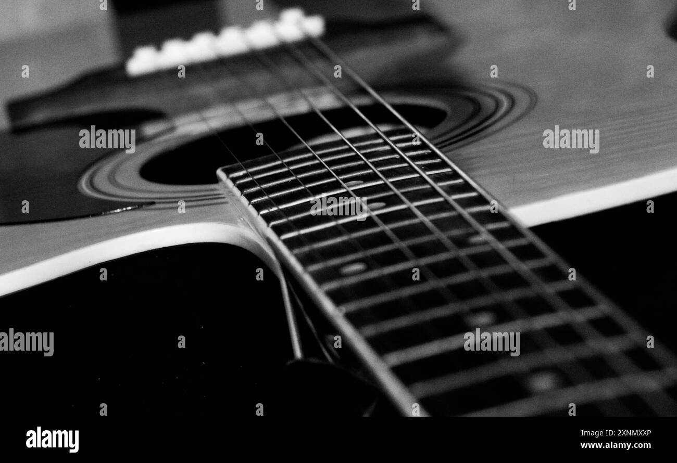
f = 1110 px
Between the sound hole at (275, 137) and the fret at (451, 308), the physically larger object is the sound hole.
The estimated depth of the sound hole at (275, 137) from the camera is 35.6 centimetres.
The fret at (451, 308) sits 22.5 centimetres from the camera.
